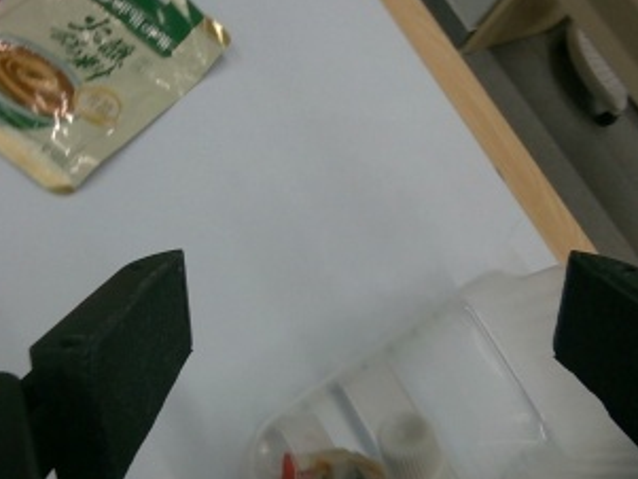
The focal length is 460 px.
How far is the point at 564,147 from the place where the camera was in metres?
1.546

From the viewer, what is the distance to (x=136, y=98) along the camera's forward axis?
321 mm

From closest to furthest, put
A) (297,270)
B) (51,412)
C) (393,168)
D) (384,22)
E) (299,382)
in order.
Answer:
(51,412) < (299,382) < (297,270) < (393,168) < (384,22)

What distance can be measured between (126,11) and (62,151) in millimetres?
128

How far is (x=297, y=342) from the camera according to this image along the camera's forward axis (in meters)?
0.301

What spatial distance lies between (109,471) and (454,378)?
30.4 centimetres

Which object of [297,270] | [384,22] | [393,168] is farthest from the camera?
[384,22]

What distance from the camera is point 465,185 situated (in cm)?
41.5

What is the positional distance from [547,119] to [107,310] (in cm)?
176.4

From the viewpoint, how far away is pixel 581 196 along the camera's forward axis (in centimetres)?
147.6

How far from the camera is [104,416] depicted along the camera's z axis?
6.4cm

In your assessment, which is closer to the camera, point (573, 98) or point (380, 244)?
point (380, 244)

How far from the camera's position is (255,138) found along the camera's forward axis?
13.83 inches

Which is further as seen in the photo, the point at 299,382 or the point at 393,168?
the point at 393,168

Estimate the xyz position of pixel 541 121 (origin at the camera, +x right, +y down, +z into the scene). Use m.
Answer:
(0.763, -0.403, 1.553)

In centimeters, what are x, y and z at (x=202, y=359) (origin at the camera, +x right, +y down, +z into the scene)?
(-6.9, 7.1, 27.5)

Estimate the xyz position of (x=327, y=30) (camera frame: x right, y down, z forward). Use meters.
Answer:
(0.008, -0.195, 0.429)

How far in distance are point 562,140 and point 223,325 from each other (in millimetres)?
1599

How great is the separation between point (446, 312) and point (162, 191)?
0.224m

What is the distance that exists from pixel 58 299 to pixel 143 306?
22.0cm

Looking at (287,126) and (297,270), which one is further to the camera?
(287,126)

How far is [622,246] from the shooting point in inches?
57.20

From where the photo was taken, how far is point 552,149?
4.975ft
